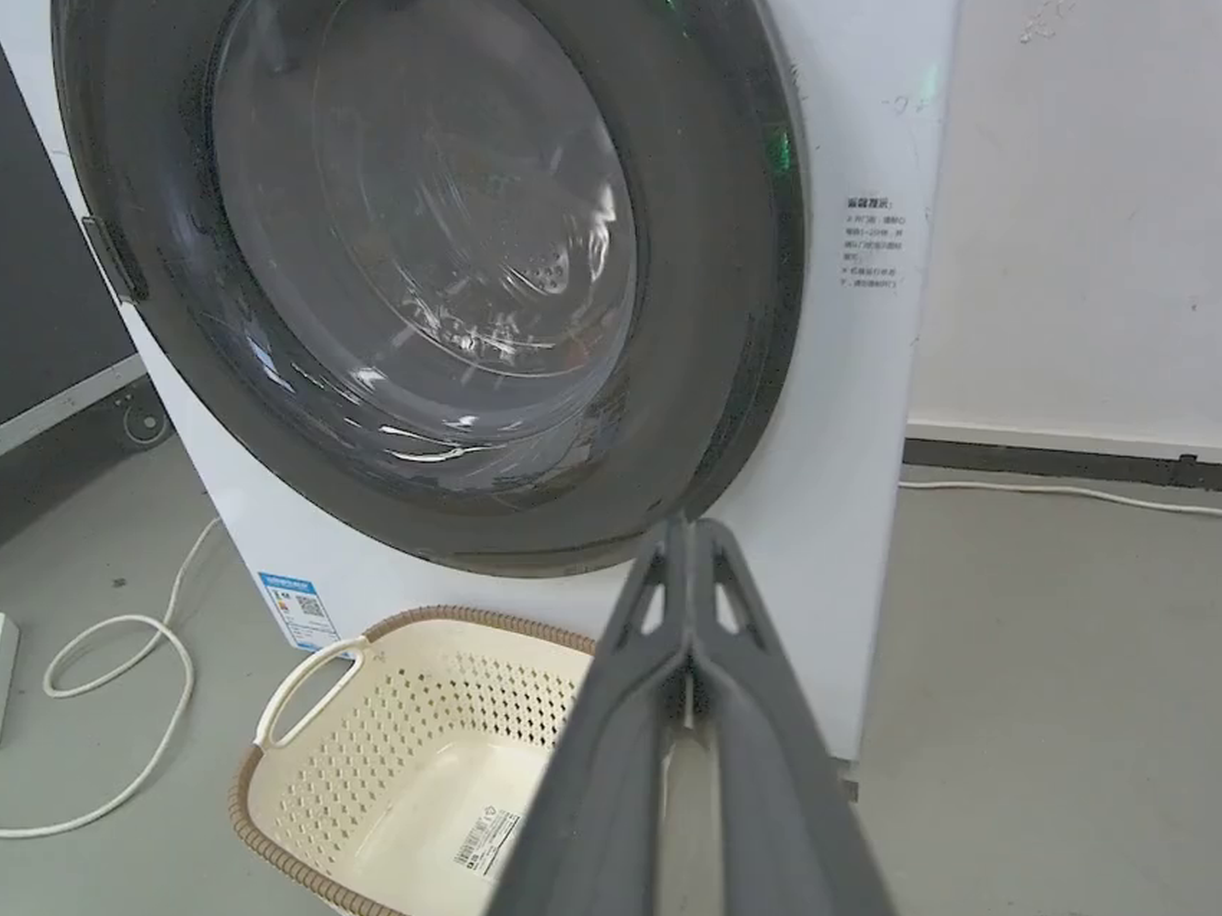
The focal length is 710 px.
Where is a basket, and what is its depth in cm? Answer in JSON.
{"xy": [378, 798], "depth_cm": 62.9}
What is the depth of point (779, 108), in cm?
31.0
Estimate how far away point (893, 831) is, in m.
0.595
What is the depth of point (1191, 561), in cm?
83.1
